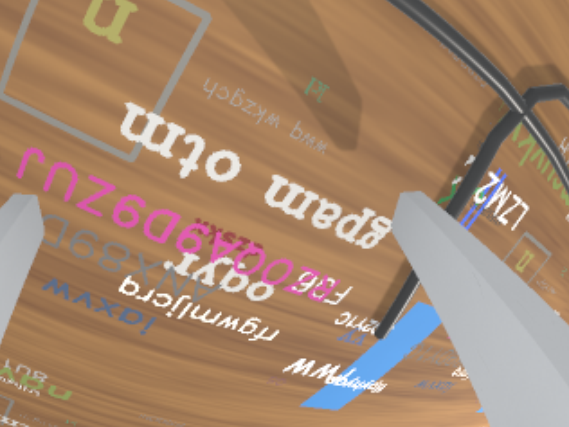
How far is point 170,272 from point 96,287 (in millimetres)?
27

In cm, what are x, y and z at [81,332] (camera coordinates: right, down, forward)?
(-7.5, 5.0, 13.4)

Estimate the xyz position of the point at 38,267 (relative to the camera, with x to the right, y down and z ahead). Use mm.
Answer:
(-81, 22, 113)

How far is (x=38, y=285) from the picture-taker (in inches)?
4.60

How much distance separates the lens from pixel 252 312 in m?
0.144

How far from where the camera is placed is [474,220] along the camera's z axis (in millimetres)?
148

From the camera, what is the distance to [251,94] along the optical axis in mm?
98

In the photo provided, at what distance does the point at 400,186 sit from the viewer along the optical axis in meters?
0.127

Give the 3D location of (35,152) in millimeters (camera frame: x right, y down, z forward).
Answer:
(-68, -15, 91)

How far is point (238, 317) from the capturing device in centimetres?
14.4

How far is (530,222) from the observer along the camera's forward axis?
0.532 ft

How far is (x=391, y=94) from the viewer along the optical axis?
10.8 cm

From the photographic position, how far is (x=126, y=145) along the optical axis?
97mm

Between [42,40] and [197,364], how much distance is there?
0.137m
